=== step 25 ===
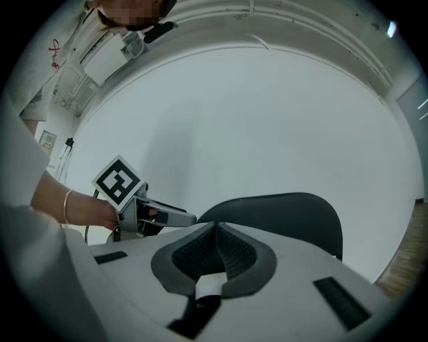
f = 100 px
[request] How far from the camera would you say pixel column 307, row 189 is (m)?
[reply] about 0.218 m
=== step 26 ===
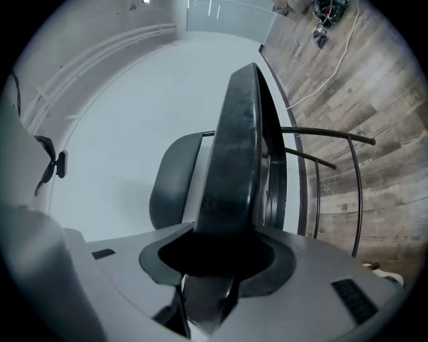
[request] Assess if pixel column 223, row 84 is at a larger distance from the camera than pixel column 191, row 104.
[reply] yes
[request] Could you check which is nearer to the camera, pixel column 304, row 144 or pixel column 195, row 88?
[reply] pixel column 304, row 144
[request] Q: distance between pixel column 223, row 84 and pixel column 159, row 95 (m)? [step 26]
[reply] about 0.509 m
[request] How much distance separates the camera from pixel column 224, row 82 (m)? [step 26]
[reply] about 0.687 m
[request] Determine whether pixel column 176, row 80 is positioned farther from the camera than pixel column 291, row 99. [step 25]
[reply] yes
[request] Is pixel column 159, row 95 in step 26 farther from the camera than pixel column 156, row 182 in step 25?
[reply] yes
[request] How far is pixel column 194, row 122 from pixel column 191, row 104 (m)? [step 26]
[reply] about 0.179 m
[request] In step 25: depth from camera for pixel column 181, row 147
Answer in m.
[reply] about 0.306 m
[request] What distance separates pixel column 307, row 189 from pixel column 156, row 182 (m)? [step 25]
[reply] about 0.449 m
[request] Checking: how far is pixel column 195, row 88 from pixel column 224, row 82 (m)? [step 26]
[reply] about 0.267 m
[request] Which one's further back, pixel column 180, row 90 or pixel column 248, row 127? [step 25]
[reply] pixel column 180, row 90
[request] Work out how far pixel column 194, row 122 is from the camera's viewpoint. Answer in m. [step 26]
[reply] about 0.537 m
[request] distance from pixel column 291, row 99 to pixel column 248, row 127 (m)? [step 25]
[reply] about 0.242 m
